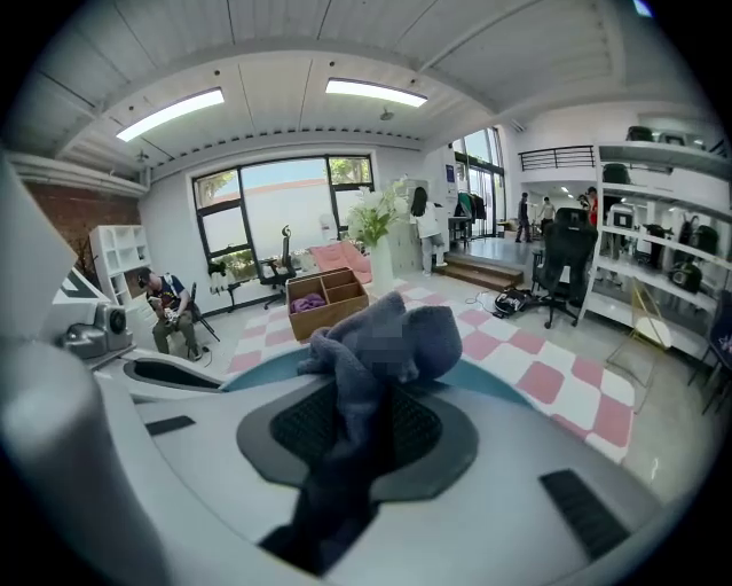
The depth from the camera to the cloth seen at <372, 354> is 9 centimeters.
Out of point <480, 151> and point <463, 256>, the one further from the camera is point <480, 151>.
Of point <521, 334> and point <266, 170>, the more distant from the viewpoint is point <266, 170>.
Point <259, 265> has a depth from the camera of 290 centimeters.
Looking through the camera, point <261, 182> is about 252 centimeters away.
